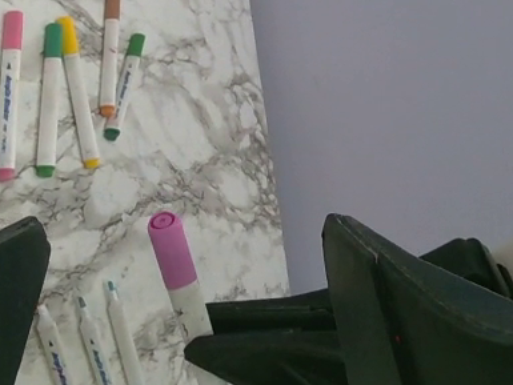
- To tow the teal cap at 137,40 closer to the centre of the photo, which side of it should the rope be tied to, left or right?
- Right.
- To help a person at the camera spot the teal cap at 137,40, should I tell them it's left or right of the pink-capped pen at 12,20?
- Right.
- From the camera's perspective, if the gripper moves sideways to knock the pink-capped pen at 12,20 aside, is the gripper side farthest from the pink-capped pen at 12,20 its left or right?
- Right.
